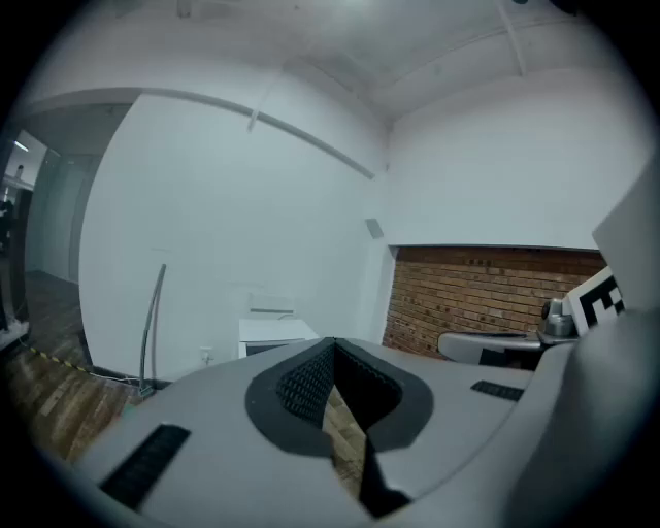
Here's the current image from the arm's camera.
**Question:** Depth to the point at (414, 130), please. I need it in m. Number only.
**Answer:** 1.30

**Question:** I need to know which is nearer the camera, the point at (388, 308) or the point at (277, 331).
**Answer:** point at (277, 331)

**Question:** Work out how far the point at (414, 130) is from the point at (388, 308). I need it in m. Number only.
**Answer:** 1.99

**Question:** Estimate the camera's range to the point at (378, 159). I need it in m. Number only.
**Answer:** 1.47

